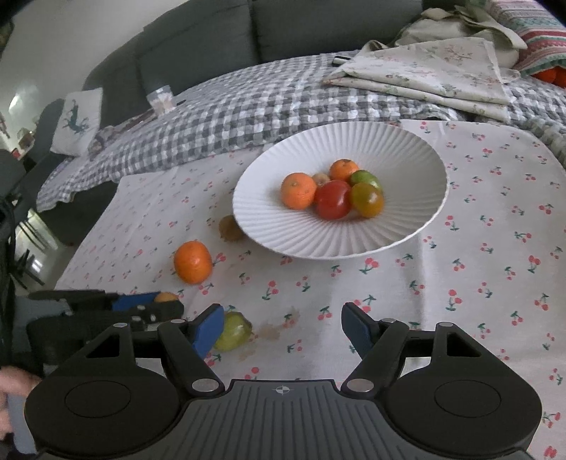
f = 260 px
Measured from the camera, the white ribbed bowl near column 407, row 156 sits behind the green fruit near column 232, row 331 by 5.7 cm.
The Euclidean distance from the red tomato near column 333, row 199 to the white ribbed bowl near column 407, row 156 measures 10.1 cm.
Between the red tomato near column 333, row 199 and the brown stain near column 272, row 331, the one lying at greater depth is the red tomato.
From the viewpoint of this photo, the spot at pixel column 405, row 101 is 31.8 cm away.
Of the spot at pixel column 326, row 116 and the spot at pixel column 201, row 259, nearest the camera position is the spot at pixel column 201, row 259.
